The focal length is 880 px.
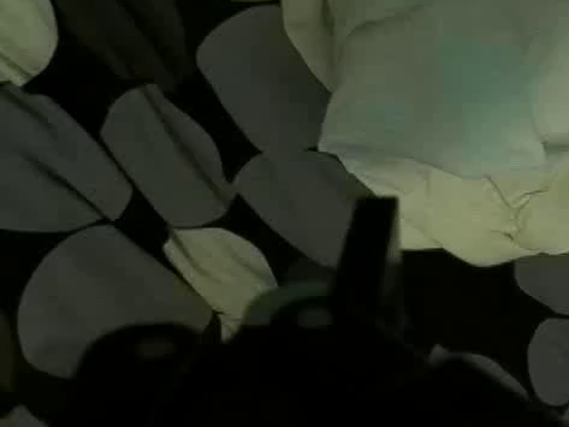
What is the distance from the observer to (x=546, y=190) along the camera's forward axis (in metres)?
0.525

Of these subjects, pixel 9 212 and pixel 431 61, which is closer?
pixel 431 61

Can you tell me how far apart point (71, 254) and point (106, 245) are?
0.068ft

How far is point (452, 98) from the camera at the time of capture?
412 mm

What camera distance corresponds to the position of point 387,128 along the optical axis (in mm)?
423

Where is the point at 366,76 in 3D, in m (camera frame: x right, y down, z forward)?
(0.040, -0.067, 0.431)

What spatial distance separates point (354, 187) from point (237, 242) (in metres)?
0.092

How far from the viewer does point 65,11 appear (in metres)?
0.555

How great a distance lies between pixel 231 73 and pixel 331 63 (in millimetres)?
70

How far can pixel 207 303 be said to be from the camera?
2.092ft

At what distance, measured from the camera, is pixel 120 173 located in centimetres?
59.6

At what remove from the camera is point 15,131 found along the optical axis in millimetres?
582

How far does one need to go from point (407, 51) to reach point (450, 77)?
0.026 metres

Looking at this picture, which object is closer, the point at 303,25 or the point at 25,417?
the point at 303,25

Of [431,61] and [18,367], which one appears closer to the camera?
[431,61]

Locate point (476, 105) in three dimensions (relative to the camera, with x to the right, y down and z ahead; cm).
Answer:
(9.1, -5.1, 41.0)

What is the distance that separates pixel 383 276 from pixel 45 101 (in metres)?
0.481

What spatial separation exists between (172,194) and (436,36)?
0.242 m

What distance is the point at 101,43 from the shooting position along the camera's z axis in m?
0.559

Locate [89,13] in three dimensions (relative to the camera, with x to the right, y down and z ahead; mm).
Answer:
(-114, -120, 553)

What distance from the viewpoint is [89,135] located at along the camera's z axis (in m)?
0.586
